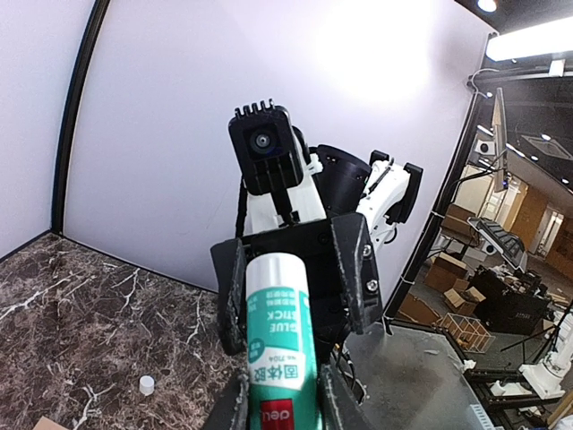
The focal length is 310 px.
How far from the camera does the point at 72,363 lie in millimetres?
386

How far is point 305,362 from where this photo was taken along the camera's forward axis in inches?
3.51

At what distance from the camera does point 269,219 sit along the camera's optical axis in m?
0.201

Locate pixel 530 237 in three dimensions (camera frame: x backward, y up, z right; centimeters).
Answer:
(-372.0, -33.9, 396.9)

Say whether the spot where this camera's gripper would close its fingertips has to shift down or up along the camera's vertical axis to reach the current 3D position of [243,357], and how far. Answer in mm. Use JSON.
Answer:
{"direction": "down", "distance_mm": 224}

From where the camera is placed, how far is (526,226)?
12.555 feet

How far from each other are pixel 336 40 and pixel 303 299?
692mm

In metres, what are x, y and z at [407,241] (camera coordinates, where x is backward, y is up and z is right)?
(-0.778, -0.067, 0.347)

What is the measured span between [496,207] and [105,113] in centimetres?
516.4

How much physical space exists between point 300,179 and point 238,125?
5.0cm

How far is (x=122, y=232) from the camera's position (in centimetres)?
77.8

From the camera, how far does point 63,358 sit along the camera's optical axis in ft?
1.257

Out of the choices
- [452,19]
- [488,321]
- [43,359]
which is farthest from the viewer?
[488,321]

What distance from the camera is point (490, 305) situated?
2.764m

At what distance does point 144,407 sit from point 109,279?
0.347 metres

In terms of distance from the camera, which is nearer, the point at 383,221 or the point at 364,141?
the point at 383,221

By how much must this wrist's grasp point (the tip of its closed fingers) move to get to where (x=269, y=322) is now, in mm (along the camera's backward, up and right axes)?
(-4, 20, -6)

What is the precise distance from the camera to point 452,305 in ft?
9.576

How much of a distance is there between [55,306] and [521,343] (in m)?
4.018

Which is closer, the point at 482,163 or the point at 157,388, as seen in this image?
the point at 157,388

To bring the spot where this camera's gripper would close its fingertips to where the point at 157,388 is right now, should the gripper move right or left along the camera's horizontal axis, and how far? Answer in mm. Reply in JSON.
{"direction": "left", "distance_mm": 200}

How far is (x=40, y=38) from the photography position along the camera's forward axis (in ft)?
1.481

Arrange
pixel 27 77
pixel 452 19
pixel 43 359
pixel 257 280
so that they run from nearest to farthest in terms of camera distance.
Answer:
pixel 257 280 < pixel 43 359 < pixel 27 77 < pixel 452 19

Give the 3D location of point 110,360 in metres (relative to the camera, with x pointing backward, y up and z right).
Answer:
(-0.430, -0.245, -0.287)

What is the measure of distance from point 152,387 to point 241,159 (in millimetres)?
410

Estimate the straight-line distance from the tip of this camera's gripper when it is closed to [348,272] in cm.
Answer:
5.7

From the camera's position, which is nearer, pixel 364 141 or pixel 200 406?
pixel 200 406
